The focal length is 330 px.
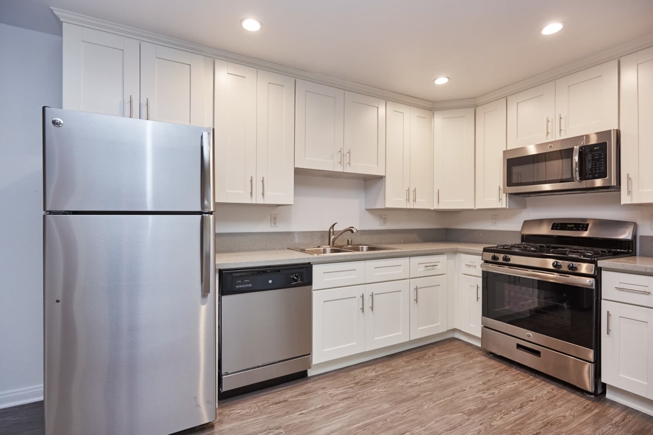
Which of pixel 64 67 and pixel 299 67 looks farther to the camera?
pixel 299 67

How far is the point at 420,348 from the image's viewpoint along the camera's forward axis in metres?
3.01

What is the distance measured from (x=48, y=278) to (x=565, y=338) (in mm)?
3090

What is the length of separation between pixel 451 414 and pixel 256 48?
8.92 feet

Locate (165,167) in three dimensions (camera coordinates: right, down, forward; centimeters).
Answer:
(-84, -26, 172)

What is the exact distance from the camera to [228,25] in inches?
81.6

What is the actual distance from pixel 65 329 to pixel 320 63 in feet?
7.65

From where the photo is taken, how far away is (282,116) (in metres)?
2.62

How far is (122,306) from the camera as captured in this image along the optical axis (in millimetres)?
1627

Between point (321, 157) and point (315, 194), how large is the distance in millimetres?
454

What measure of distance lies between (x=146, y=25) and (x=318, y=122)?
1330 millimetres

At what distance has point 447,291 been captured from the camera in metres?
3.15

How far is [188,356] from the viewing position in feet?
5.83

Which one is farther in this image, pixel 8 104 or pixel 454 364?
pixel 454 364

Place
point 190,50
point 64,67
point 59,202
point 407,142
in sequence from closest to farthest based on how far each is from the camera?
1. point 59,202
2. point 64,67
3. point 190,50
4. point 407,142

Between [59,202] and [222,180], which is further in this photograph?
[222,180]

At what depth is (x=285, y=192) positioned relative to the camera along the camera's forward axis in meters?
2.64

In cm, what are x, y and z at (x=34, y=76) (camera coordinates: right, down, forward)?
(-191, -92, 217)

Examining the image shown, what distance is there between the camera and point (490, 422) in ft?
6.27

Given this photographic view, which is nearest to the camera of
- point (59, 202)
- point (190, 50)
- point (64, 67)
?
point (59, 202)

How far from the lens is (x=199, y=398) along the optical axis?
182 cm

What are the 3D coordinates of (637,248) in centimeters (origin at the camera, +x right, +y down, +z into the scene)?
(230, 23, 246)

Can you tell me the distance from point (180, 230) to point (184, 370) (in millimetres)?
752
